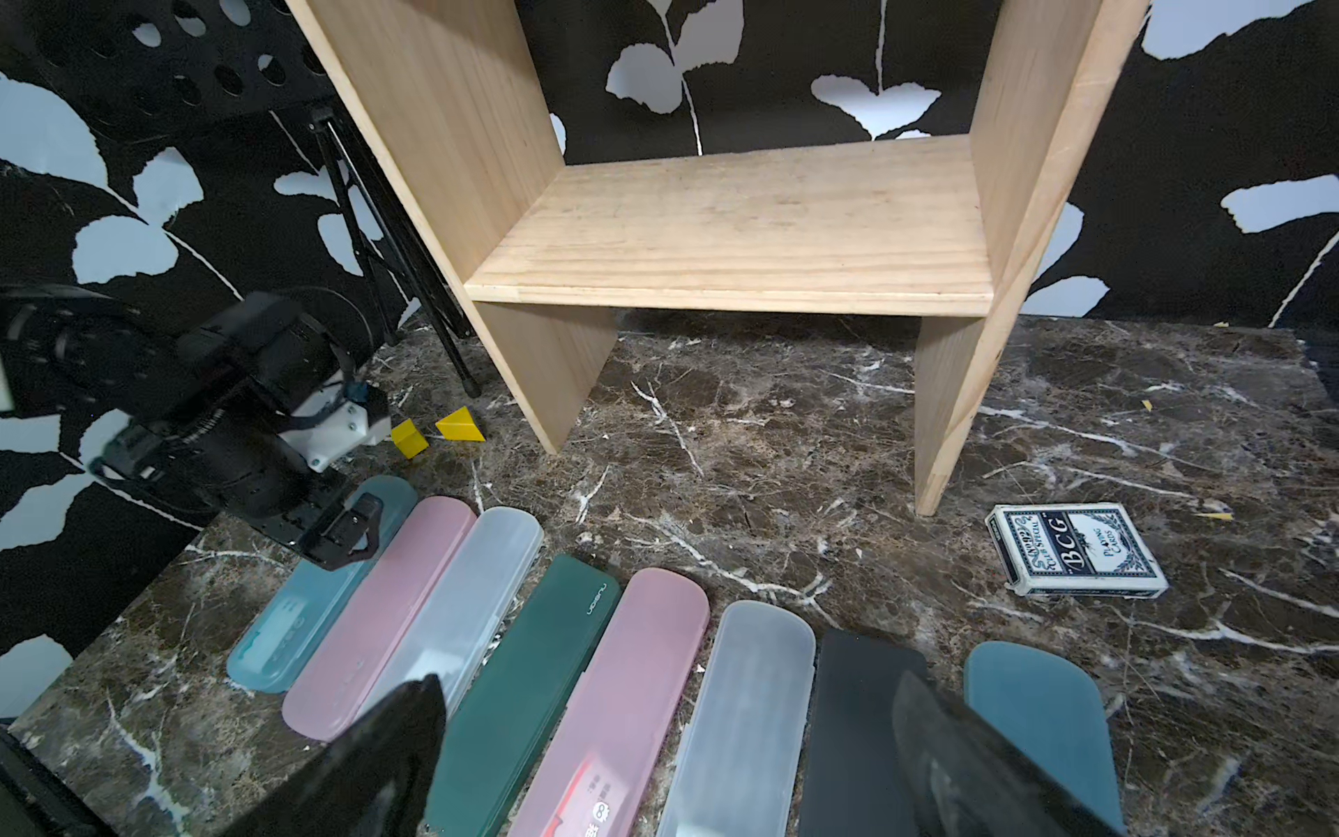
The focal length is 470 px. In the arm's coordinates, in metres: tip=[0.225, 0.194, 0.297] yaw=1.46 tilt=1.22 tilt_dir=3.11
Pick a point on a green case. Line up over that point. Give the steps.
Green case: at (509, 713)
Spot straight below the gripper: (756, 834)
Offset right in the picture ~ -0.178 m
Offset up in the picture ~ 0.067 m
Picture right, in the arm's axes = (cos(yaw), sin(yaw)) = (cos(1.46), sin(1.46)) = (0.111, 0.994)
Picture up, in the arm's axes = (-sin(yaw), cos(yaw)) = (-0.994, 0.111)
Move = offset right * picture right + offset up * picture up = -0.178 * (0.111, 0.994) + 0.067 * (-0.994, 0.111) = (-0.086, -0.169) m
Target = tip + move = (0.225, 0.194) + (-0.086, -0.169) = (0.139, 0.025) m
Distance to move = sqrt((-0.086)**2 + (-0.169)**2) = 0.190 m
Already lined up (within 0.02 m)? 0.190 >= 0.02, so no
